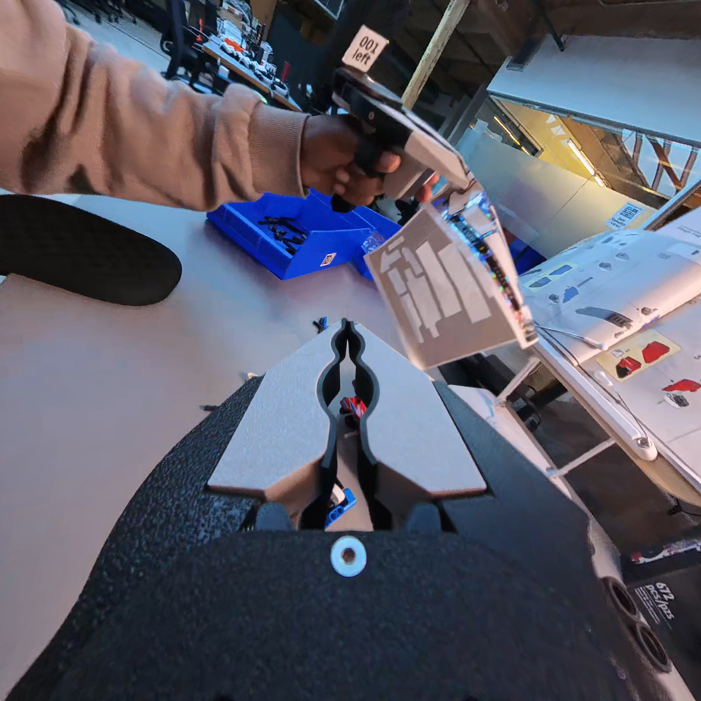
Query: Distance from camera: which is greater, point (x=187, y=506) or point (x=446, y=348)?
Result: point (x=446, y=348)
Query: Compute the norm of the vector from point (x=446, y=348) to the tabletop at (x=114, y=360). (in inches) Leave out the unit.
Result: 12
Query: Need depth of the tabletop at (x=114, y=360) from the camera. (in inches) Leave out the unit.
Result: 10
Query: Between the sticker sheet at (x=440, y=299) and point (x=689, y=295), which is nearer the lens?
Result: sticker sheet at (x=440, y=299)
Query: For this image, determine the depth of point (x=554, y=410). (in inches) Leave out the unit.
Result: 107
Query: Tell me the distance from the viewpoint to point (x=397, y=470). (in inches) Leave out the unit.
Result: 3
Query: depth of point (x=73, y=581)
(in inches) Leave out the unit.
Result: 6
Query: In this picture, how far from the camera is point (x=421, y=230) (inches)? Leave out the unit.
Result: 11
